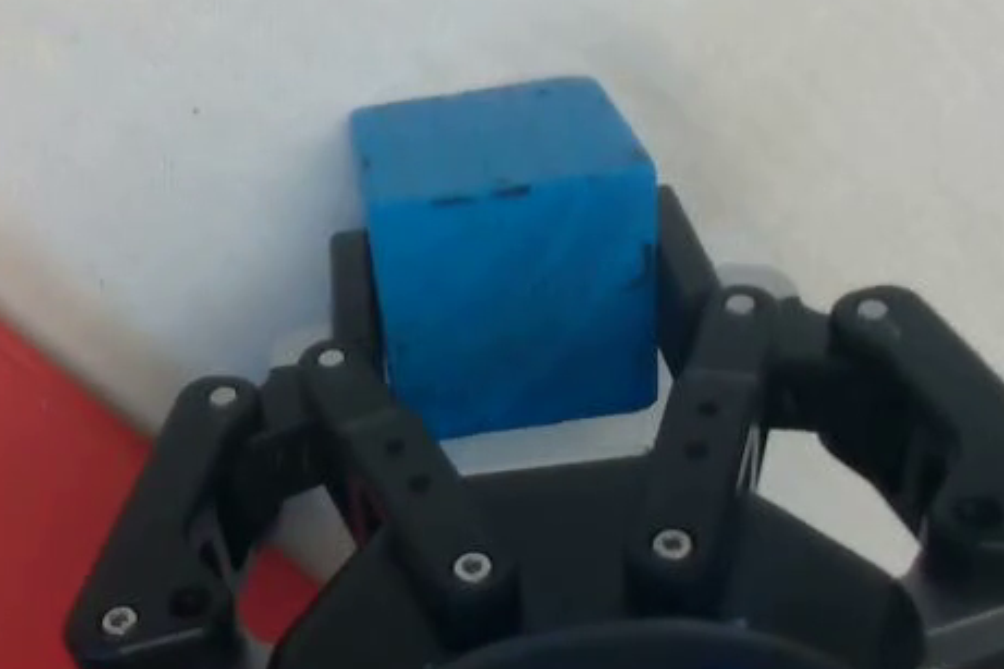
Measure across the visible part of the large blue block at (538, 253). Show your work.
True size ≈ 4.4 cm
Edge pixels: (376, 278), (654, 236)
Apparent size = √((654 − 376)² + (278 − 236)²) = 281 px
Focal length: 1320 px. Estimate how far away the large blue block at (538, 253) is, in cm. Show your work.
Depth = focal length × true size / apparent size = 1320 × 4.4 / 281 = 20.7 cm
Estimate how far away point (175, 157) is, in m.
0.27
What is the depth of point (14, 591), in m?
0.31
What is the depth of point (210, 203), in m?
0.27
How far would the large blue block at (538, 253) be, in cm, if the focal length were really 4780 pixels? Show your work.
Depth = focal length × true size / apparent size = 4780 × 4.4 / 281 = 74.8 cm
